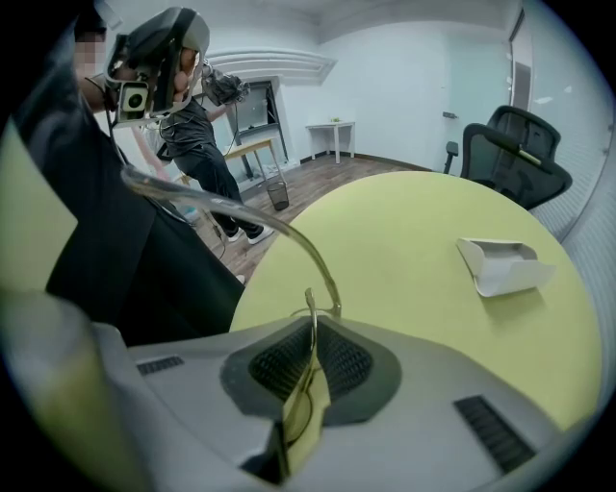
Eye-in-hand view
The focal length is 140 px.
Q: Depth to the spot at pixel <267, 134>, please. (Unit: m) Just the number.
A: 2.30
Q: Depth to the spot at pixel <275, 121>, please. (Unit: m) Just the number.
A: 2.27
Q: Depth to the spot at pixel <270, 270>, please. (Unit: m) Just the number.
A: 0.19
